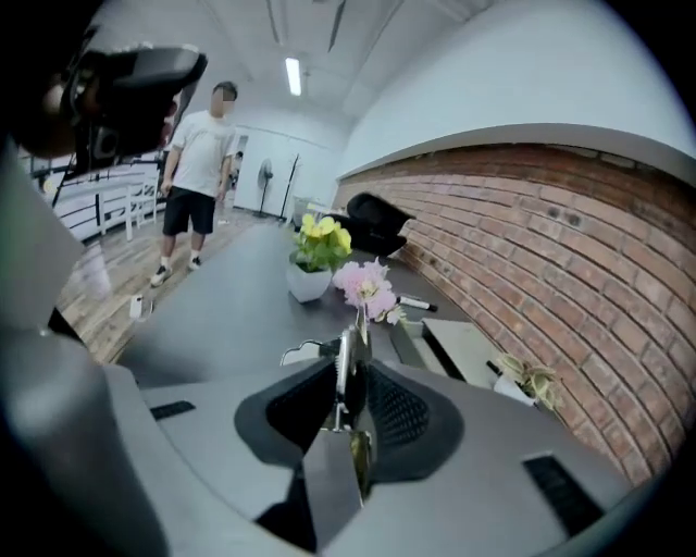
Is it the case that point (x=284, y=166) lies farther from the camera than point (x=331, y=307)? yes
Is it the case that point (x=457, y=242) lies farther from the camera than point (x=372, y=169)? no
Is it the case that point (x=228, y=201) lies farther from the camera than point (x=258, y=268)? yes
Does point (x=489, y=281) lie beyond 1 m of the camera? no
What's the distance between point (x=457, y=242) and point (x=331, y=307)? 0.609 m
